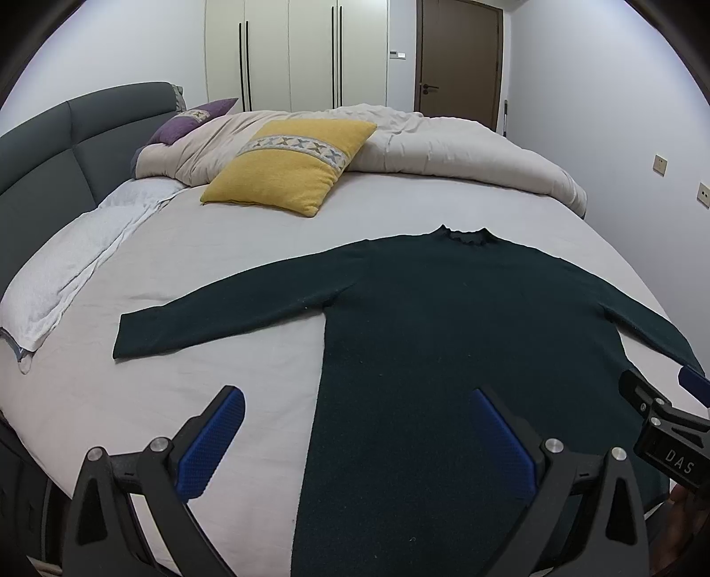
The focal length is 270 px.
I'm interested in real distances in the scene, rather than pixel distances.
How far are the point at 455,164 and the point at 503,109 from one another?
7.422 ft

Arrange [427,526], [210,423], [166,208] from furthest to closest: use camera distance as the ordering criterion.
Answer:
1. [166,208]
2. [427,526]
3. [210,423]

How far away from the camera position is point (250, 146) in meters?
0.708

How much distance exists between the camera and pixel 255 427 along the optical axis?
252 millimetres

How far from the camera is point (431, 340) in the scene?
0.326 m

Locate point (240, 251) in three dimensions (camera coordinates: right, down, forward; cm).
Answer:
(-23.4, -11.0, 51.7)

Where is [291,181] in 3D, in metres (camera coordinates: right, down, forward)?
(-0.162, -0.316, 0.632)

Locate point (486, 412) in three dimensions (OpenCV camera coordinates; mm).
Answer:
(52, 43, 93)

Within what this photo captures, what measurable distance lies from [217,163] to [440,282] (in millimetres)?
986

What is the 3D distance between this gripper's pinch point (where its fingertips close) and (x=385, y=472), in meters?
0.145

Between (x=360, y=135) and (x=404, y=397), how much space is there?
754mm

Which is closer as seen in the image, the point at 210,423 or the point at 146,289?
the point at 210,423

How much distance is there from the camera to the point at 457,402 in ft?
0.856

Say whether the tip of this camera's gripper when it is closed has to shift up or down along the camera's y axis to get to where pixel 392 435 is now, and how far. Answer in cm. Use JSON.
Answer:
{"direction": "down", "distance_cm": 9.0}

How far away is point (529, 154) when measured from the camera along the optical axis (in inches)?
29.24

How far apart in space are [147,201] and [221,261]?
0.723 m

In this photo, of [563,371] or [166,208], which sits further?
[166,208]

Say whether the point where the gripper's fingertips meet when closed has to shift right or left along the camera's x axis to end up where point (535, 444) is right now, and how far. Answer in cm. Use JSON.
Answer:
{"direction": "right", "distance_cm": 5.9}

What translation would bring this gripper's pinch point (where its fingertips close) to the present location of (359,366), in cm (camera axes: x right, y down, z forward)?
(0.5, 3.4, 17.4)

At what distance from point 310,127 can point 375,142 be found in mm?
223

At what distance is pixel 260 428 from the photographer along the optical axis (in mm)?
253

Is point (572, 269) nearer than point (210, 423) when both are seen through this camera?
No

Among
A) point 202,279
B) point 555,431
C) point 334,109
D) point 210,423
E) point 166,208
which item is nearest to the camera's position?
point 210,423

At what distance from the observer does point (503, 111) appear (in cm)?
193.4

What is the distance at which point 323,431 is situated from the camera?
0.813 feet

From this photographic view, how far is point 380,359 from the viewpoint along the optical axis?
0.309 meters

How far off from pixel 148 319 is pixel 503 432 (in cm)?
50.0
